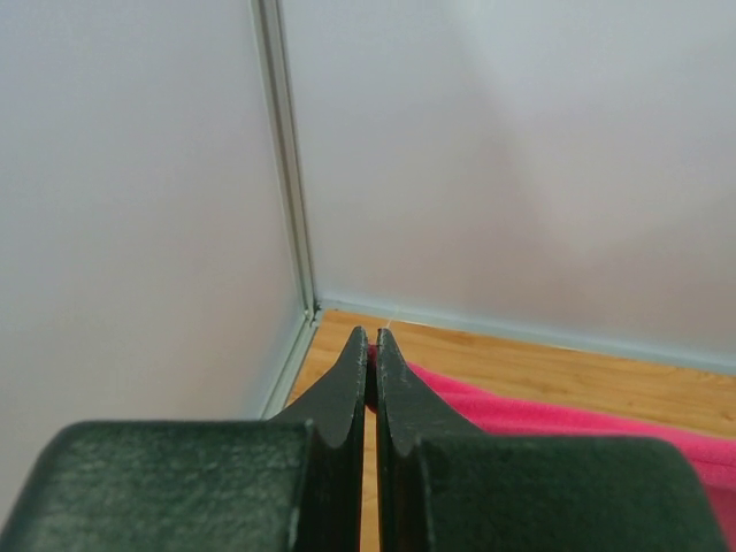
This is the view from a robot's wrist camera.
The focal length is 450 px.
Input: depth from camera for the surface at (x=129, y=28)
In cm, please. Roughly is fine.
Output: 37 cm
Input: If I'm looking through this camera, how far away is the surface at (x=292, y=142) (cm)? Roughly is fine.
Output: 68 cm
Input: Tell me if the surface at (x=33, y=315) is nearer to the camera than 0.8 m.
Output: Yes
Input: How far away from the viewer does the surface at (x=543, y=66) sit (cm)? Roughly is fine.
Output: 55 cm
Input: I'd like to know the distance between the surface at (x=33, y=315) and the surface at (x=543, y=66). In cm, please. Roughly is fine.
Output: 59 cm
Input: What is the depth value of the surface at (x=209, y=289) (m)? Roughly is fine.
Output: 0.56 m
